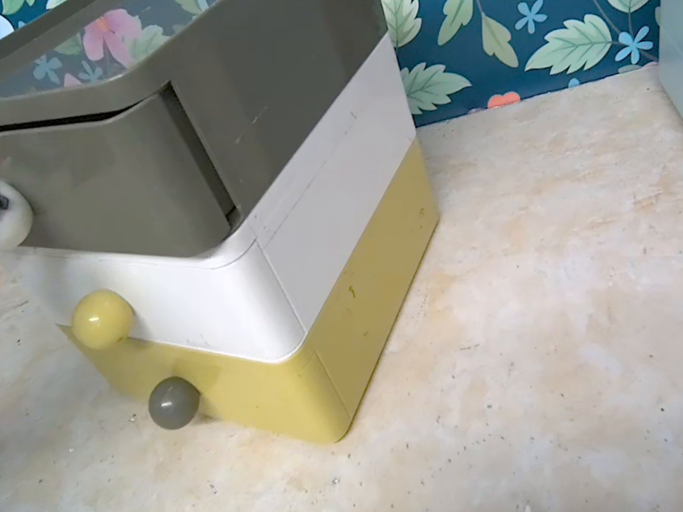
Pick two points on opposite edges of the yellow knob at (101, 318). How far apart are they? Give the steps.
Real size: about 3.1 cm
Edges: (74, 335), (127, 303)
Size in the image = sqrt((127 - 74)^2 + (335 - 303)^2) = 62 px
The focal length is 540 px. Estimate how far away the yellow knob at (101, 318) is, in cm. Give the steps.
Depth = focal length * real size / size in the image = 540 * 3.1 / 62 = 27.0 cm
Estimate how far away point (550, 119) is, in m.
0.484
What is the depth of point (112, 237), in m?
0.242
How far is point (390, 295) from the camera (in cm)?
35.5
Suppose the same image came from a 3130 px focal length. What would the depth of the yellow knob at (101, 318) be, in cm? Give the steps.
Depth = focal length * real size / size in the image = 3130 * 3.1 / 62 = 156.5 cm
